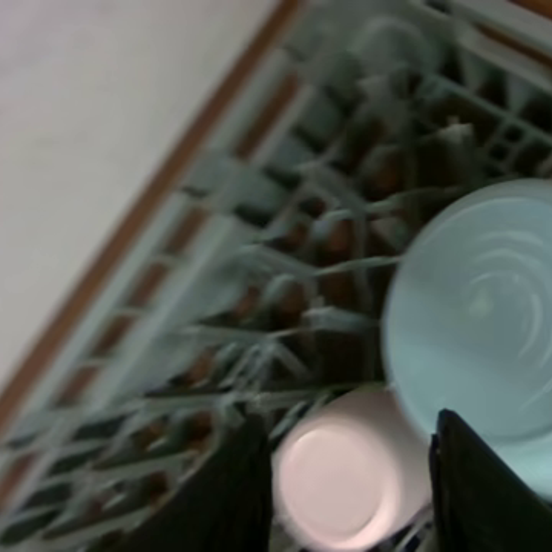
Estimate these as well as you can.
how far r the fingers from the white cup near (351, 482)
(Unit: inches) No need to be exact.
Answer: 5 in.
